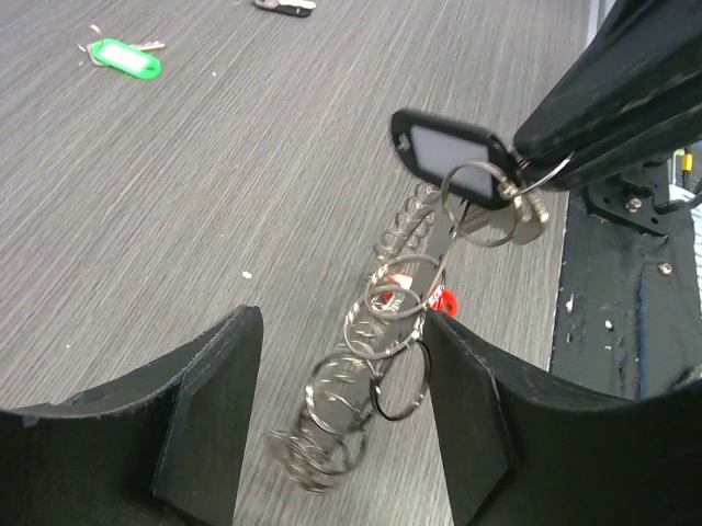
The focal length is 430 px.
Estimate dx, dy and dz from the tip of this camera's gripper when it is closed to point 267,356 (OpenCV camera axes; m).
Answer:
(-0.042, 0.030, 0.079)

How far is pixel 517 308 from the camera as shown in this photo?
0.899ft

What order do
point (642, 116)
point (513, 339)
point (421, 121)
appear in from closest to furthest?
1. point (642, 116)
2. point (421, 121)
3. point (513, 339)

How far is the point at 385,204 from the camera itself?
29.3cm

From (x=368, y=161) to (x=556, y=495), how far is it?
0.886 ft

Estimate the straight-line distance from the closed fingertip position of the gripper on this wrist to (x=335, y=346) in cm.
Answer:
9.2

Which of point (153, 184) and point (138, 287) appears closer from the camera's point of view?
point (138, 287)

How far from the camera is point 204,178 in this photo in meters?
0.27

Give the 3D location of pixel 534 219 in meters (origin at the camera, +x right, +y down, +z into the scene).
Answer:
(0.041, -0.010, 0.096)

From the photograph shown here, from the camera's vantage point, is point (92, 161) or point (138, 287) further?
point (92, 161)

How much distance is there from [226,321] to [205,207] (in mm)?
155

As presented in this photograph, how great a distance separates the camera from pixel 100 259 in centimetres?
23.5

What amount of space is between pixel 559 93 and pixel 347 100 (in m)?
0.27

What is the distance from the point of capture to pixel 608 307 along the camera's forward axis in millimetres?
289

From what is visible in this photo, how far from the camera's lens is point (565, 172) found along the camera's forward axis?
8.4cm

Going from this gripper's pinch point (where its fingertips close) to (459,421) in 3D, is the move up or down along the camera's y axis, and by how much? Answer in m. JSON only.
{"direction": "down", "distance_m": 0.020}

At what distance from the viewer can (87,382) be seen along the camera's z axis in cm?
20.5

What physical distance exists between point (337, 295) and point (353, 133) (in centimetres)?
13.4

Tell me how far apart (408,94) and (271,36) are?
0.405 ft

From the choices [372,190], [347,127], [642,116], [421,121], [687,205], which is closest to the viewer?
[642,116]

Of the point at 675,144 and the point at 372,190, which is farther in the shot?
the point at 372,190

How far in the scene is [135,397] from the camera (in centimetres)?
7.4

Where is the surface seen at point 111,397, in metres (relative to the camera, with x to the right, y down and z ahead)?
(-0.041, 0.023, 0.073)

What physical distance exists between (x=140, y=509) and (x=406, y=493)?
0.17 m

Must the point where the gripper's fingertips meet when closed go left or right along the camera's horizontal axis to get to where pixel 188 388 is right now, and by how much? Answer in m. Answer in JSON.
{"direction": "left", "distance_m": 0.028}

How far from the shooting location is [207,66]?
12.70 inches

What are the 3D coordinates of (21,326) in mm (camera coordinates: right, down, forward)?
(-164, 30, 211)
